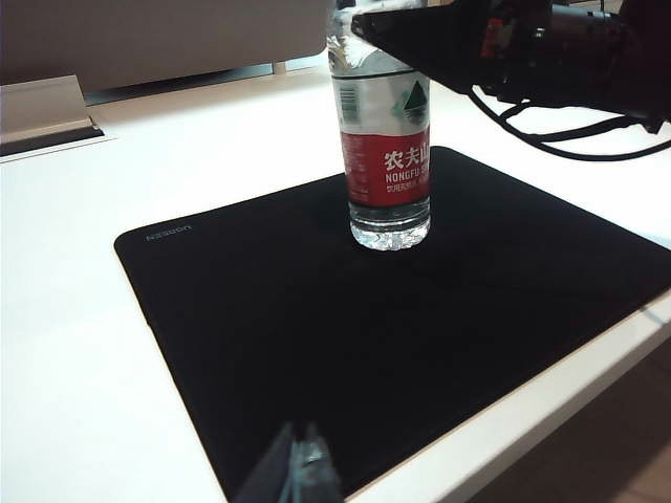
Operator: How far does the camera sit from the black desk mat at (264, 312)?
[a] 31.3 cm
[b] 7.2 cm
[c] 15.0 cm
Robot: a
